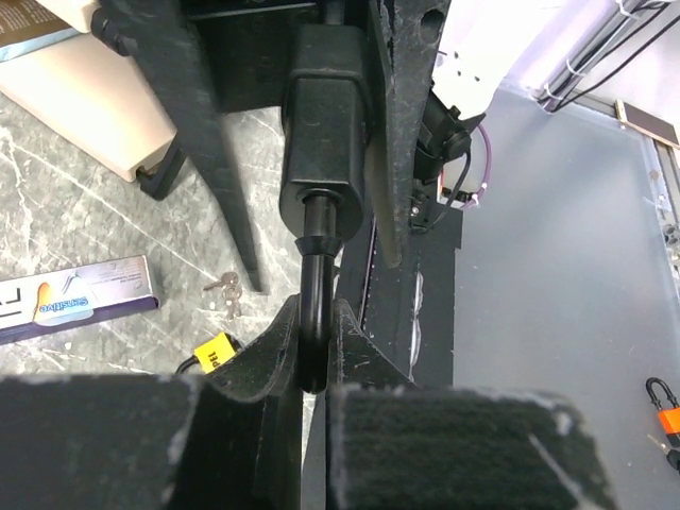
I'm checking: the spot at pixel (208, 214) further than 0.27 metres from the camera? Yes.
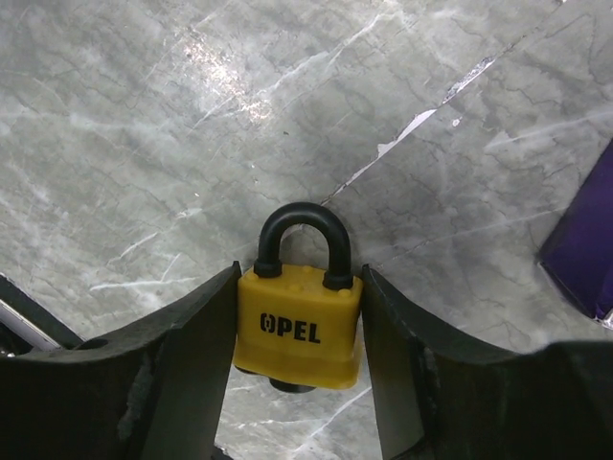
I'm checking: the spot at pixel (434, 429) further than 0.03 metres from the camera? Yes.
